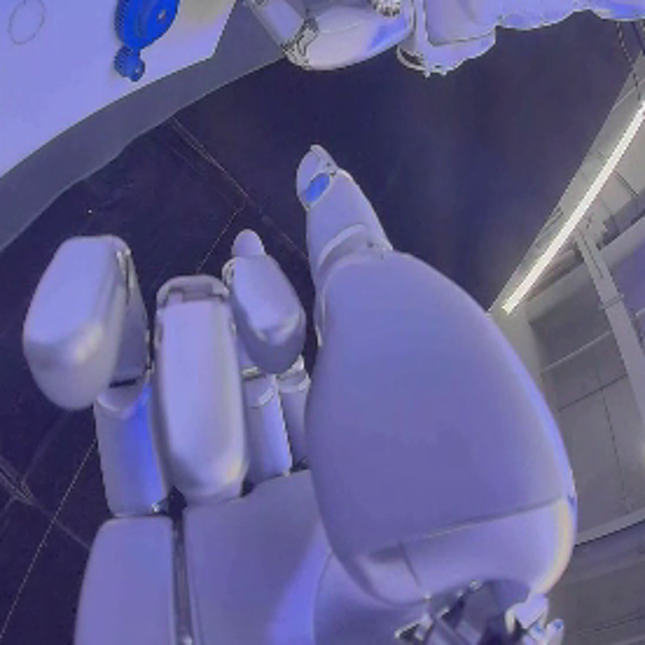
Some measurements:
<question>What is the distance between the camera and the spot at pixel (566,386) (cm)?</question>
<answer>About 207 cm.</answer>
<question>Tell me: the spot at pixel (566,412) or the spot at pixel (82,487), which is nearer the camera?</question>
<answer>The spot at pixel (82,487), by the look of it.</answer>
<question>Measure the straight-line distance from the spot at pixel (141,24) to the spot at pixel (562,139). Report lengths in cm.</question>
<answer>Roughly 116 cm in a straight line.</answer>
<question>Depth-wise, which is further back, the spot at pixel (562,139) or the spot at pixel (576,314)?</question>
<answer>My answer is the spot at pixel (576,314).</answer>
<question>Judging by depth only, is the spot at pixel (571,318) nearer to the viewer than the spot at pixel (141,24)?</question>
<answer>Nope.</answer>
